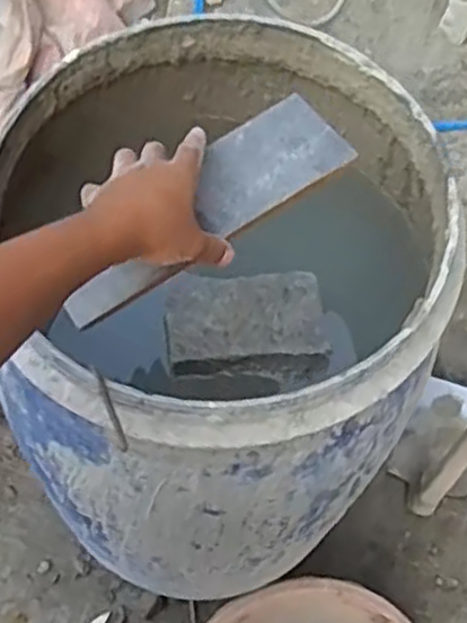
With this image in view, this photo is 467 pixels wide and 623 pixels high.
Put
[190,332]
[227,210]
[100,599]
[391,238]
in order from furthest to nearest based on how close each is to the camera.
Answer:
[100,599], [391,238], [190,332], [227,210]

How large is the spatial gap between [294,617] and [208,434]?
2.678 ft

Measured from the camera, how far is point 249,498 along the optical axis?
0.713m

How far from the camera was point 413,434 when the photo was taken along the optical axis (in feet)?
5.299

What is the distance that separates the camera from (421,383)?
0.742 m

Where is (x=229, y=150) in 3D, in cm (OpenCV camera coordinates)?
(-0.3, -13.2, 65.4)

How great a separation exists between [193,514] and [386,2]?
178.2 centimetres

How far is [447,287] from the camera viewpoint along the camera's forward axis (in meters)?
0.660

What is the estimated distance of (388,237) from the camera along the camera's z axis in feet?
2.866

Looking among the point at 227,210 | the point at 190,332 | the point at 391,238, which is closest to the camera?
the point at 227,210

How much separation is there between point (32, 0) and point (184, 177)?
1.316m

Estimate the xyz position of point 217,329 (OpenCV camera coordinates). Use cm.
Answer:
(-1.6, 1.8, 76.7)

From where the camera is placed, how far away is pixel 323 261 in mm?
879

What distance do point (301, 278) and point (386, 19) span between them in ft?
5.098

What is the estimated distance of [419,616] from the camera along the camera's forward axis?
1447 mm

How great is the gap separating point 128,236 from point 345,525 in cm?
117.3

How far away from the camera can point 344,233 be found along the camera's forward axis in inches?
34.39

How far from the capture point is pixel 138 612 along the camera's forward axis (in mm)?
1427

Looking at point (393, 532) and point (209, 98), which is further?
point (393, 532)

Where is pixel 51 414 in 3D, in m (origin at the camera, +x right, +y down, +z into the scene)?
(-0.157, 0.089, 0.680)

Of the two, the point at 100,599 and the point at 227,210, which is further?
the point at 100,599

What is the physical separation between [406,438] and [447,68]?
1062 millimetres

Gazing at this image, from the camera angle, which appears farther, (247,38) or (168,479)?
(247,38)
